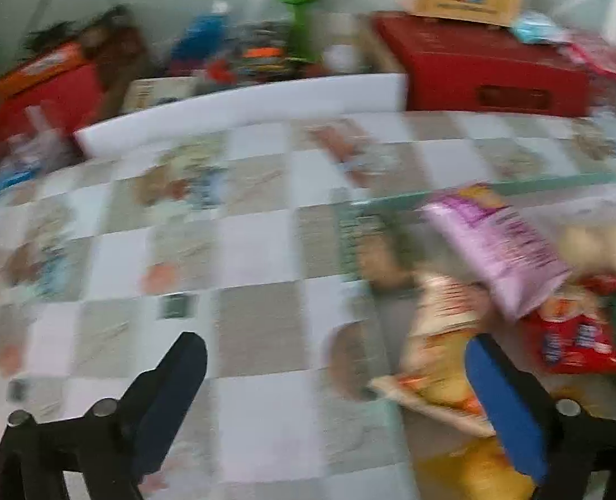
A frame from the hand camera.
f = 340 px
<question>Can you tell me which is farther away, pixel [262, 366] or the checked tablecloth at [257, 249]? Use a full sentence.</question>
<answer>Ranking pixel [262, 366] and the checked tablecloth at [257, 249] by depth, the farther comes out as the checked tablecloth at [257, 249].</answer>
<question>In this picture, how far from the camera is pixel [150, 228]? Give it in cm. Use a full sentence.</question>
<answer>The estimated depth of pixel [150, 228] from the camera is 27.7 centimeters.</answer>
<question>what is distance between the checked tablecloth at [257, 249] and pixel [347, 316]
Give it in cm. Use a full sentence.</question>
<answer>The straight-line distance between the checked tablecloth at [257, 249] and pixel [347, 316] is 8.6 centimeters.</answer>
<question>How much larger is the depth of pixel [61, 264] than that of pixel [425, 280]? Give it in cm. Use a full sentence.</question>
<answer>Pixel [61, 264] is farther from the camera than pixel [425, 280] by 7.2 centimeters.</answer>
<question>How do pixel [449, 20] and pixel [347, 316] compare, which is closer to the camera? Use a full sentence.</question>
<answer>Pixel [449, 20] and pixel [347, 316] differ in depth, and the closer of them is pixel [347, 316].</answer>
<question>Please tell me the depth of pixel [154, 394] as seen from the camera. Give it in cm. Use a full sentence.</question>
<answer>By my estimate, pixel [154, 394] is 7.0 centimeters from the camera.</answer>
